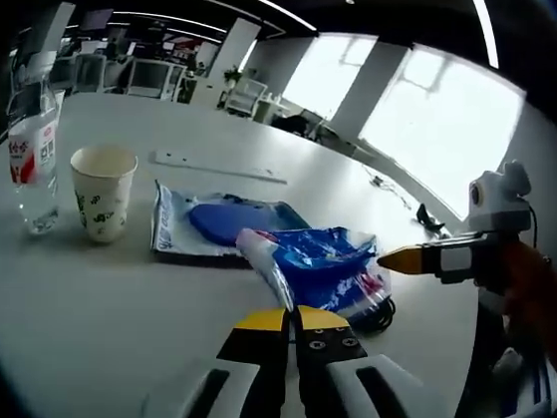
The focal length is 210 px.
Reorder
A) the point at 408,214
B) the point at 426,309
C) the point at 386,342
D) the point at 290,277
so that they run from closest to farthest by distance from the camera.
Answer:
the point at 290,277, the point at 386,342, the point at 426,309, the point at 408,214

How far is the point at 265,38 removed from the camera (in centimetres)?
447.2

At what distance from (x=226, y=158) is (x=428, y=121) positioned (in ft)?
7.99

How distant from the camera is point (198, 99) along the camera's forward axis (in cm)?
244.2

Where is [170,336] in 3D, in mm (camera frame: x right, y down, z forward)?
(-85, 98, 127)

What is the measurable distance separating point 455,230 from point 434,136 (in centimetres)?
104.5

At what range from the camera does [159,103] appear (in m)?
0.62

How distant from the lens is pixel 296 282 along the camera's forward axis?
0.14 metres

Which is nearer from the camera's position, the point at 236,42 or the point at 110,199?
the point at 110,199

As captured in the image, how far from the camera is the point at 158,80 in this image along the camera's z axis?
151.1 centimetres

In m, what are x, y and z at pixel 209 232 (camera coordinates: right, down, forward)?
(-0.077, 0.026, 0.226)

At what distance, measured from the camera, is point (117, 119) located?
0.39 meters

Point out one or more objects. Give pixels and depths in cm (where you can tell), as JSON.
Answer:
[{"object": "white table", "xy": [94, 292]}, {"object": "thin pale strip", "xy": [219, 169], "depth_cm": 39.0}]

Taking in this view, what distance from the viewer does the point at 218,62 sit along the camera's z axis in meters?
4.12

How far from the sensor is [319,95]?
320.2 cm

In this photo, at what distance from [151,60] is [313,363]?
2.25 metres

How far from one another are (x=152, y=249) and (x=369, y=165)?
8.317 feet

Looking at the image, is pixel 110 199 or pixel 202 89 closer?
pixel 110 199
